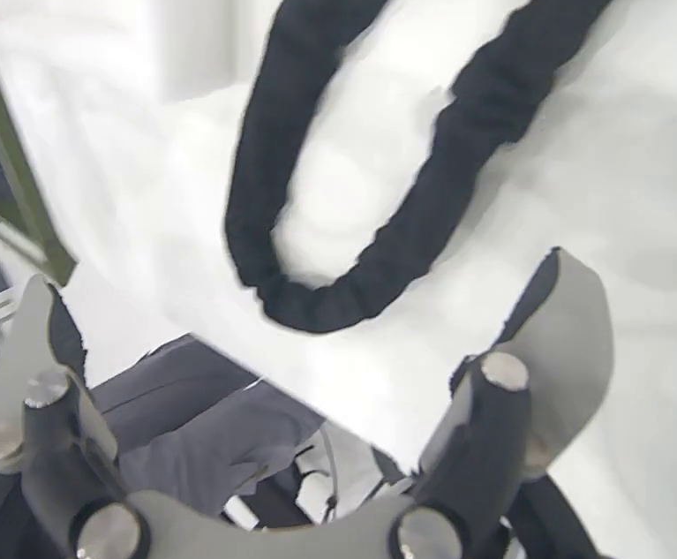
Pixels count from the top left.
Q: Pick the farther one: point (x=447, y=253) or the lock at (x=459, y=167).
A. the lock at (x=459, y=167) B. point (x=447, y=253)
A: B
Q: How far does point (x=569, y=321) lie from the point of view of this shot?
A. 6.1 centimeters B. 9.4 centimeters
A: B
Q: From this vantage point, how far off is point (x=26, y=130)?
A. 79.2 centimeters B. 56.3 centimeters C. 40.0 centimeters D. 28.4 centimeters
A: C
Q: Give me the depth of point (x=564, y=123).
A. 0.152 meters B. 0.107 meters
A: A
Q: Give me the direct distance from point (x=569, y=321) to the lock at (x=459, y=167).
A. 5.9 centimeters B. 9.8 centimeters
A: B
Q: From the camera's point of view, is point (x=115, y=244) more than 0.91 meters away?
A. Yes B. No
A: B
